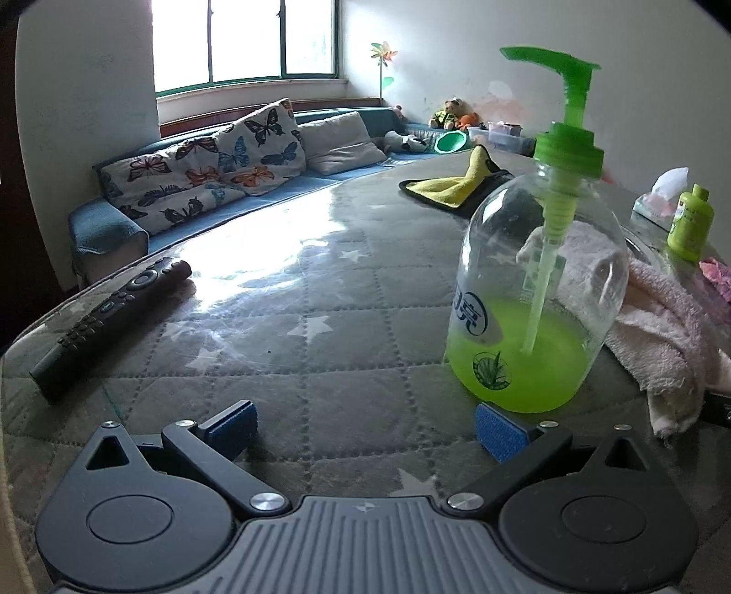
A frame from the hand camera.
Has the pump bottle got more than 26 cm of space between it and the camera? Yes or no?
no
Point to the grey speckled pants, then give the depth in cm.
I can't find the grey speckled pants in this picture.
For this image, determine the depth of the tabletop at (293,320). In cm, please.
~20.0 cm
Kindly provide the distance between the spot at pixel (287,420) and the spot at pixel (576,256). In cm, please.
~13.4 cm
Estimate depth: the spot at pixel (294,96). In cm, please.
~239.4 cm
